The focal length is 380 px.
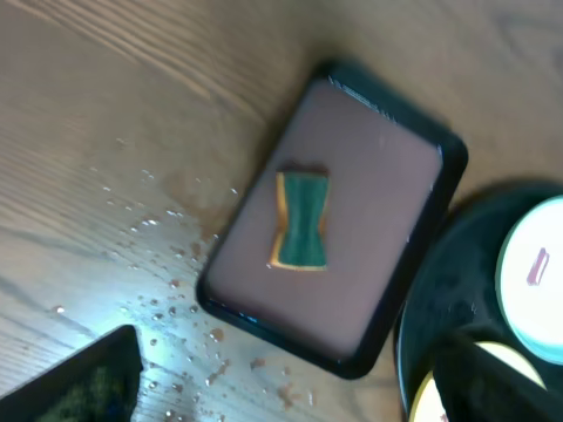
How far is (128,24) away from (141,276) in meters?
0.245

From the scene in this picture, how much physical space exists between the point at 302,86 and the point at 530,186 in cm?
29.6

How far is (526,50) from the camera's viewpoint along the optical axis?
1.497 feet

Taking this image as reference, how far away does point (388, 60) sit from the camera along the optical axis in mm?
422

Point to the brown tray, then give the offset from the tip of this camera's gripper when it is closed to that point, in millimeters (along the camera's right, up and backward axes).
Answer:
[379, 176], offset (105, 71, -314)

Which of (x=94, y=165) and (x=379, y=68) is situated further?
(x=379, y=68)

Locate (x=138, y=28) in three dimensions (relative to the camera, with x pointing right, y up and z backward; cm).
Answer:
(-14.0, 17.9, -37.3)

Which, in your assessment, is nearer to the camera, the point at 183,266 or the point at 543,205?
the point at 183,266

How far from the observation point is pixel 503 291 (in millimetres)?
424

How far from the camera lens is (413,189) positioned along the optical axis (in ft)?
1.365

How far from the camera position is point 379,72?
16.50 inches

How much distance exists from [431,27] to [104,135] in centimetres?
37.4

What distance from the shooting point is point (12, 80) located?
1.146ft

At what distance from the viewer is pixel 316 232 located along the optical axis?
371 millimetres

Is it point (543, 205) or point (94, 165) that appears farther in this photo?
point (543, 205)

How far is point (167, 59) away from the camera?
1.236 feet

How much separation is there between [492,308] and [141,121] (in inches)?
16.87

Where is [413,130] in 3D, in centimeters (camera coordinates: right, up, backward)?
(14.6, 8.8, -41.7)
